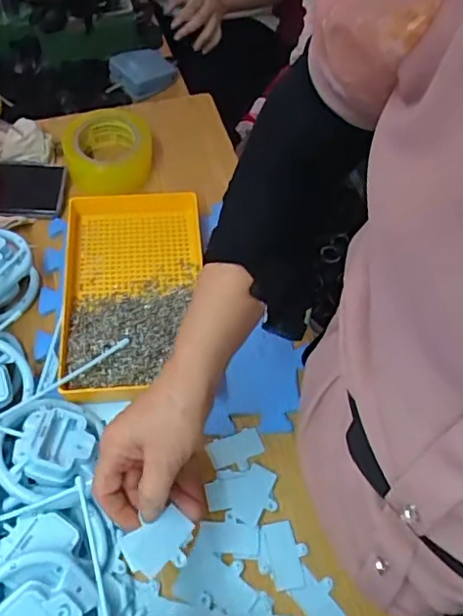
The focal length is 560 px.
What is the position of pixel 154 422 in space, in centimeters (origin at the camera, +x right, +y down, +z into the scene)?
(-5.5, 8.1, 39.3)

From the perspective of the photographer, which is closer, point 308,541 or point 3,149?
point 308,541

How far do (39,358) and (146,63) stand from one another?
57.8 cm

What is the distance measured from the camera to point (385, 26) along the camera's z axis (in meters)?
0.24

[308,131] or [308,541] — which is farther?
[308,541]

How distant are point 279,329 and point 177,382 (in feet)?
0.39

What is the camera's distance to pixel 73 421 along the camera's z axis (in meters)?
0.51

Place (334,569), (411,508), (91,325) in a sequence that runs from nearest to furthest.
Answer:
(411,508), (334,569), (91,325)

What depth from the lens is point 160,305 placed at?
59.7cm

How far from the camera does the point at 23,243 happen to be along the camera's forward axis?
599 millimetres

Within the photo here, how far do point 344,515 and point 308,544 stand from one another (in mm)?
114

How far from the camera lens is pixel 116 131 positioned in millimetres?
748

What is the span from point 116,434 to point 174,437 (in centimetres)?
4.3

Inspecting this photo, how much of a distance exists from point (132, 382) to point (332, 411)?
20.8cm

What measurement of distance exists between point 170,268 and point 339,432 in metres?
0.30

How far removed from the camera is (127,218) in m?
0.67

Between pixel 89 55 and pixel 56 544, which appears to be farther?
pixel 89 55

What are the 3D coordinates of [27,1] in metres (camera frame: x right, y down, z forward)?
(-0.347, -0.523, 0.917)

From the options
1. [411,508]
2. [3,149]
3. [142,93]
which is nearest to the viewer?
[411,508]

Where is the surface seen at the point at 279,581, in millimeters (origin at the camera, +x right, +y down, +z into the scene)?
(40, 232, 485)

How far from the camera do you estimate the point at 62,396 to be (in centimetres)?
51.6

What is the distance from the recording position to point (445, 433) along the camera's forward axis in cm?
27.6

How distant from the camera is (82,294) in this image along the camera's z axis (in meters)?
0.60
